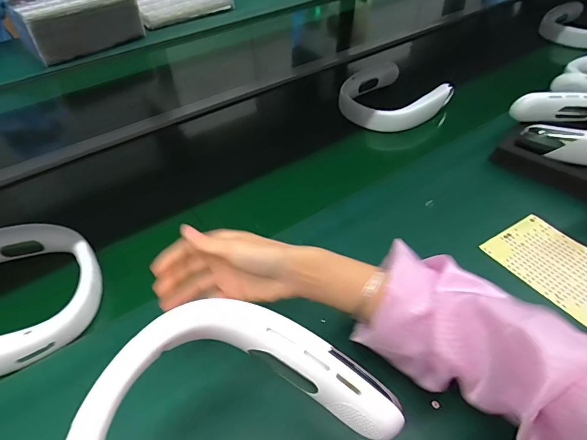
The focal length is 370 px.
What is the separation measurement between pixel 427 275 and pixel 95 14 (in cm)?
116.0

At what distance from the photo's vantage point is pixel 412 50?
7.664 ft

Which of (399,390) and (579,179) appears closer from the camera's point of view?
(399,390)

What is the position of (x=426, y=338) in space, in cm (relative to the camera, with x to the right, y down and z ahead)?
(11.6, 10.5, 34.1)

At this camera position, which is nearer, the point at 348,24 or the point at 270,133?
the point at 348,24

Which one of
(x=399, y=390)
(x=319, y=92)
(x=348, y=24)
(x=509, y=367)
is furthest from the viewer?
(x=319, y=92)

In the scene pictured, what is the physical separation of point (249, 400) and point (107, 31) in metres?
1.149

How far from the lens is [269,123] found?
217.3 centimetres

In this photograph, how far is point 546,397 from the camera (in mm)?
281

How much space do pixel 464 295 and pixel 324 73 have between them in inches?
65.69

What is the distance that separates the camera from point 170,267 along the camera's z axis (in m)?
0.352

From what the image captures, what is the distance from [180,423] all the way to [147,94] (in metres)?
1.571

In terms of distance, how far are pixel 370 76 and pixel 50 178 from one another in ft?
7.210

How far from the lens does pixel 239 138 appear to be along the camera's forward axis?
228.3 cm

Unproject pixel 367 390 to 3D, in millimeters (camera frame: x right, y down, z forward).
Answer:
(52, 122, 272)

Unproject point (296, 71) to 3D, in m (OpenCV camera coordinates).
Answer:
(0.008, -0.743, 1.857)

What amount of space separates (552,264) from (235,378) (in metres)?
0.446

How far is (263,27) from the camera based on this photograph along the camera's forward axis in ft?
5.419

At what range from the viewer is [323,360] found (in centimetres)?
26.8

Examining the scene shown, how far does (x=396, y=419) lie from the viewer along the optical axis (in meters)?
0.275

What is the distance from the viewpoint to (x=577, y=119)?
0.752 metres

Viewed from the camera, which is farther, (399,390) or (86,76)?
(86,76)

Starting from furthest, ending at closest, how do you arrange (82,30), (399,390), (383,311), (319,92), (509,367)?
1. (319,92)
2. (82,30)
3. (399,390)
4. (383,311)
5. (509,367)
